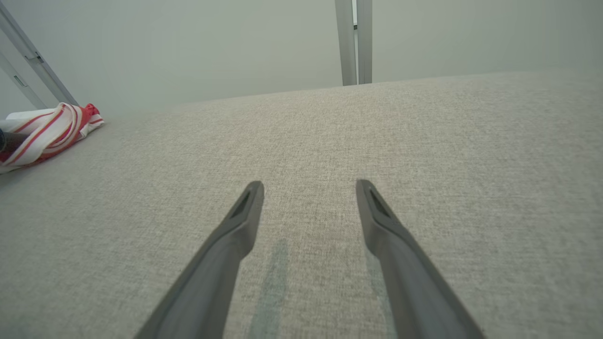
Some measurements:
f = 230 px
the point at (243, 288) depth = 0.112 m
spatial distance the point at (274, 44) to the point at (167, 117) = 0.364 m
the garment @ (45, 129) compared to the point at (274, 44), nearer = the garment @ (45, 129)
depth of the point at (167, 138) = 0.259 m
